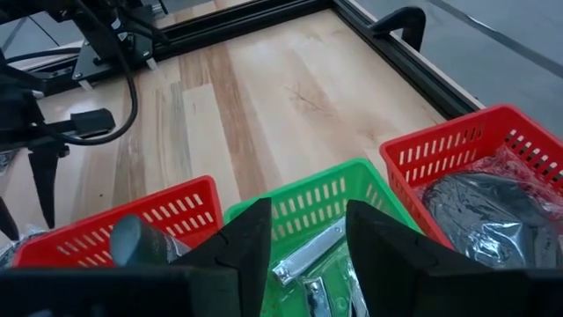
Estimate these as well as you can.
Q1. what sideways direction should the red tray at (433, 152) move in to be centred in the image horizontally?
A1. left

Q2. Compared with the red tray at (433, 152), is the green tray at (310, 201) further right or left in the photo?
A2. left

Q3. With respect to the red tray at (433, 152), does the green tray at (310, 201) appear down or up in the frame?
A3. down

